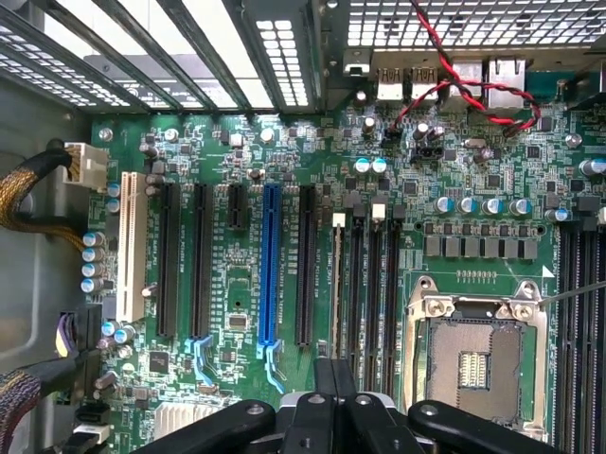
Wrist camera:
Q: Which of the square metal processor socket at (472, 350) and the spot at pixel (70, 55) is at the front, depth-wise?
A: The spot at pixel (70, 55).
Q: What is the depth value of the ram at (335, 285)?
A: 21.3cm.
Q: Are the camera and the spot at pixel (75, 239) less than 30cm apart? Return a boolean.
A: True
